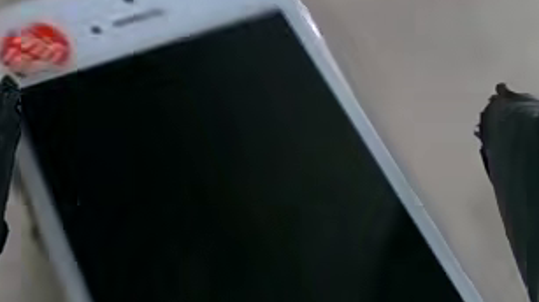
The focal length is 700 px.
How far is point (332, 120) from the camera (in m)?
0.123
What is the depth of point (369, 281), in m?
0.108
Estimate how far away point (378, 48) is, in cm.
13.2
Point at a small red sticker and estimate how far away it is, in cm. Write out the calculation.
Location: (35, 48)
Endpoints: (1, 56), (67, 40)
Apparent size = sqrt((67 - 1)^2 + (56 - 40)^2) = 68 px
Real size: about 1.2 cm
Distance = focal length * real size / apparent size = 700 * 1.2 / 68 = 12.4 cm
